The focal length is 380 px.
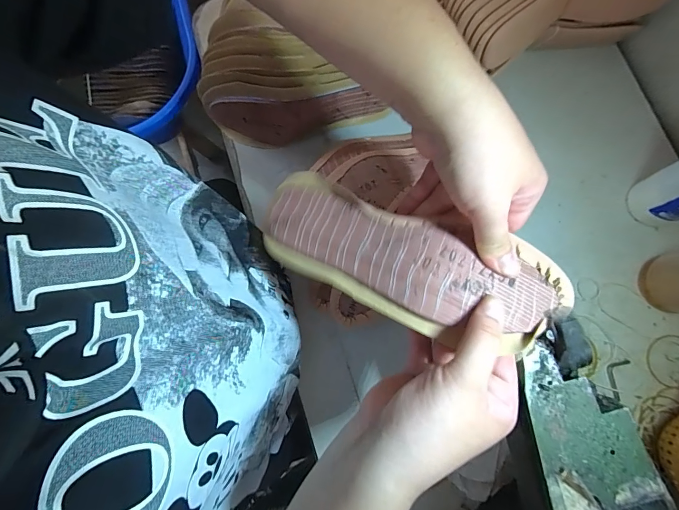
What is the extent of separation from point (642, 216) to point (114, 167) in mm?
526

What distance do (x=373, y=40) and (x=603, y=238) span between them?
1.285ft

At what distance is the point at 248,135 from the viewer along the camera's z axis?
0.485 m

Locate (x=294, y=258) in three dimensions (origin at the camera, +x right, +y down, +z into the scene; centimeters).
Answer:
(-3.7, 0.3, 30.9)

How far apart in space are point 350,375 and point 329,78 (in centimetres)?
32.9

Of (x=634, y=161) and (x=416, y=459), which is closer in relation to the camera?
(x=416, y=459)

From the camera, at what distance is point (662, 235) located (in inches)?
16.83

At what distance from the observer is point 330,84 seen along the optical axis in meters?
0.414

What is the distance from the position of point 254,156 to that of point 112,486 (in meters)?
0.403

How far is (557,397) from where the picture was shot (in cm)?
24.6

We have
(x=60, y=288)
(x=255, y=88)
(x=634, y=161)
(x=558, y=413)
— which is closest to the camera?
(x=60, y=288)

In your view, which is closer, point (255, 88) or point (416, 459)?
point (416, 459)

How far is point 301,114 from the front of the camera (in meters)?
0.437

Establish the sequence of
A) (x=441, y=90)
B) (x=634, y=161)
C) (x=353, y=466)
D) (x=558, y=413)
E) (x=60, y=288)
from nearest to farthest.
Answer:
(x=60, y=288) → (x=441, y=90) → (x=353, y=466) → (x=558, y=413) → (x=634, y=161)

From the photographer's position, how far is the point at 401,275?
26.1cm

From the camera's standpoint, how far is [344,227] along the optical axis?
0.293m

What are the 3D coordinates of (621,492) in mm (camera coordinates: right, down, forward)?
(173, 146, 233)

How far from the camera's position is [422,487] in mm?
208

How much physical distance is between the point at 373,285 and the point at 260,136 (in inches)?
11.67

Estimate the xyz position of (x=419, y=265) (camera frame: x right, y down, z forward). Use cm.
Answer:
(5.4, 0.7, 25.7)

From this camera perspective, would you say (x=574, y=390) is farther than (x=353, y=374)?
No

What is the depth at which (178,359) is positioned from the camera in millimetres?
210

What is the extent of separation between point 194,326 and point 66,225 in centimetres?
9.1
